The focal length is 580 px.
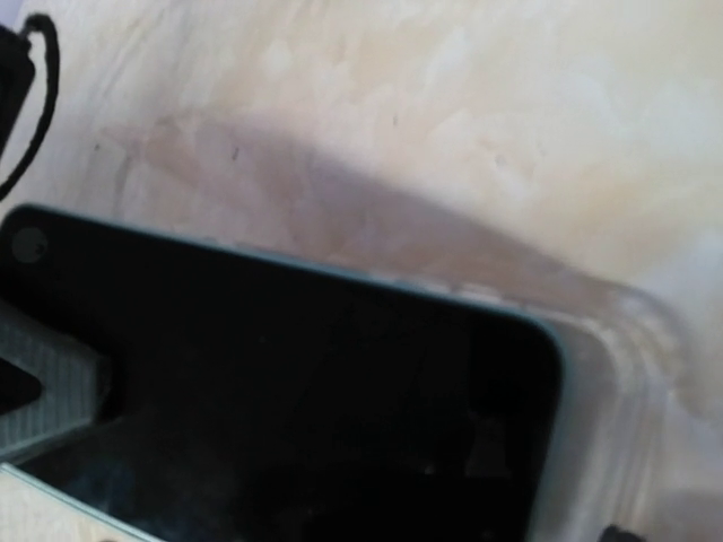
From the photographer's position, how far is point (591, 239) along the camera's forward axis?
0.11 m

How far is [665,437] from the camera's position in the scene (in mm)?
96

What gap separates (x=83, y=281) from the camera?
0.13 m

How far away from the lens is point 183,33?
255 mm

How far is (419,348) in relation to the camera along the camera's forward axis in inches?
4.15

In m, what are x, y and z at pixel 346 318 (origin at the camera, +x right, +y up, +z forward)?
(-0.002, -0.009, 0.111)

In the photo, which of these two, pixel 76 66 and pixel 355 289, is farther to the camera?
pixel 76 66

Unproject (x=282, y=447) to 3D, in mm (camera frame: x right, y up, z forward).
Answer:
(-14, -35, 111)

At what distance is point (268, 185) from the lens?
0.19m

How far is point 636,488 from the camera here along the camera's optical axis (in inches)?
3.84

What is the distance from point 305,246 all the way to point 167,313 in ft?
0.18

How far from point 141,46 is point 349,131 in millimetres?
184

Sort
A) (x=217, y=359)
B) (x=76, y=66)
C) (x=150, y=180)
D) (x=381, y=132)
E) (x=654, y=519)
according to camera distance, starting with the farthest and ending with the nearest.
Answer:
1. (x=76, y=66)
2. (x=150, y=180)
3. (x=381, y=132)
4. (x=217, y=359)
5. (x=654, y=519)

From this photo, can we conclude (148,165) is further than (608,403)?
Yes

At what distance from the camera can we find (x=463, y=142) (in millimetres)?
138

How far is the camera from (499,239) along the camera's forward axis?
4.99 inches

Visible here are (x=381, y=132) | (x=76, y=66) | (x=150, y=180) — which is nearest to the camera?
(x=381, y=132)

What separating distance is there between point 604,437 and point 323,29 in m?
0.15

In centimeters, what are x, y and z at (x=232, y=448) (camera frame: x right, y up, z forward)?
(-2.5, -3.6, 11.4)

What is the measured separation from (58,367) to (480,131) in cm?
11.3

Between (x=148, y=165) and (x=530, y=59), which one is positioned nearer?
(x=530, y=59)

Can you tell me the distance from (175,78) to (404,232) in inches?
6.37
